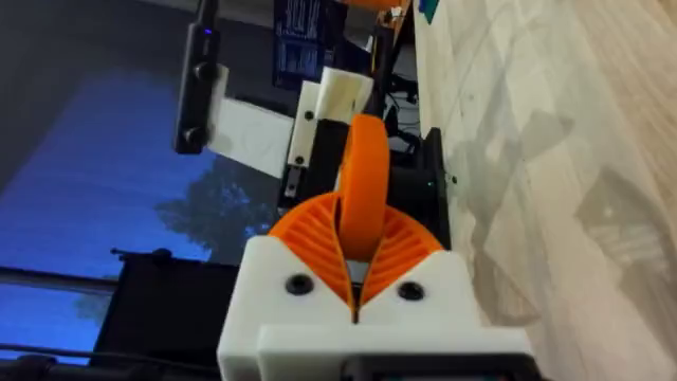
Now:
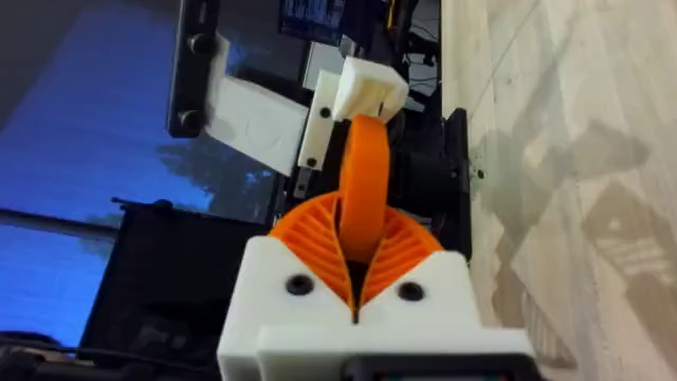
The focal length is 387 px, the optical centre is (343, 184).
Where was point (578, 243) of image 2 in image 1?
[530, 215]
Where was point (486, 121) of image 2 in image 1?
[455, 135]
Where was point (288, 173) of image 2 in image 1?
[279, 176]
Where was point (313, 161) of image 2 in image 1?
[300, 159]
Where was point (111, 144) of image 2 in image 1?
[112, 198]
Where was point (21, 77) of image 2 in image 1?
[27, 138]
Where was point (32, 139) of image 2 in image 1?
[34, 196]
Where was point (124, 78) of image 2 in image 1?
[126, 135]
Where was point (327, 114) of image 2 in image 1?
[310, 116]
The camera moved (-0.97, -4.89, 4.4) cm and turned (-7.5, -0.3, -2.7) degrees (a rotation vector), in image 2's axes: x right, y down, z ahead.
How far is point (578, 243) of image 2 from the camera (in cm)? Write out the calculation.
Same point in image 1: (530, 215)
Lens distortion: small
Without the rotation = (530, 215) rotated by (7.5, 0.3, 2.7) degrees = (531, 173)
Shift in y = 173 − 243 = -70 px
Pixels from centre = 173 − 184 = -11 px
Depth = (focal length × move down − pixels from centre × move ahead) ÷ shift = (387 × (-4.89) − (-11) × 4.4) ÷ (-70) = (-1892.43 − (-48.4)) ÷ (-70) = -1844.03 ÷ (-70) = 26.3 cm
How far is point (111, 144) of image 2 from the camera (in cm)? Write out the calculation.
Same point in image 1: (112, 198)
Lens distortion: small
Without the rotation = (112, 198) rotated by (7.5, 0.3, 2.7) degrees = (114, 136)
Shift in y = 136 − 144 = -8 px, too small to triangulate
Estimated depth ≈ 223.4 cm
